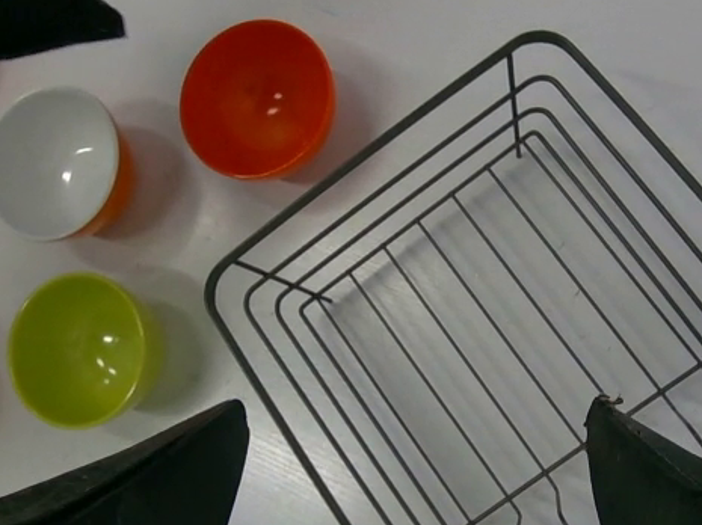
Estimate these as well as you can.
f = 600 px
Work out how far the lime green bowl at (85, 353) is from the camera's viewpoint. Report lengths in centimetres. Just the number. 45.5
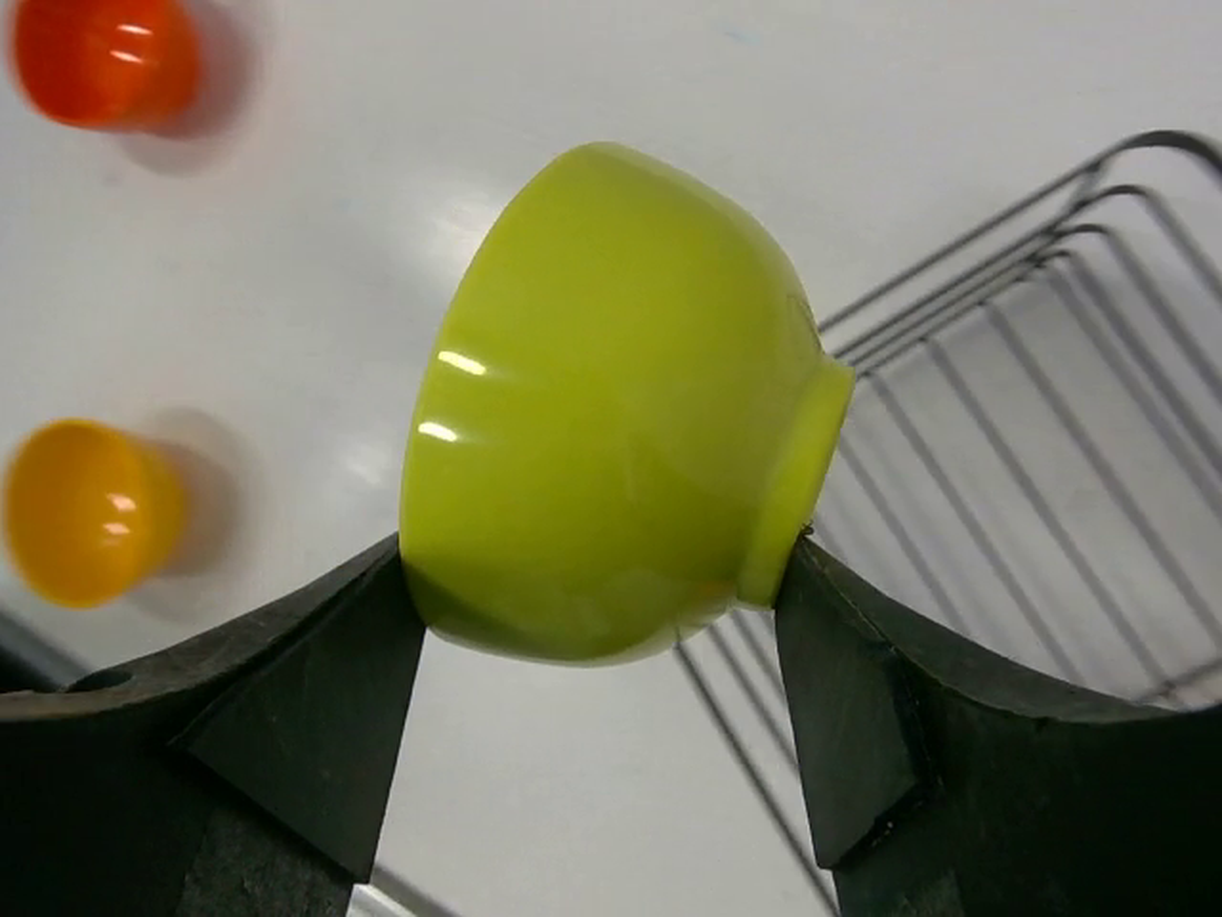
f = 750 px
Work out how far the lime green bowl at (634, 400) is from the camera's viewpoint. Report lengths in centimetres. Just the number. 11.1
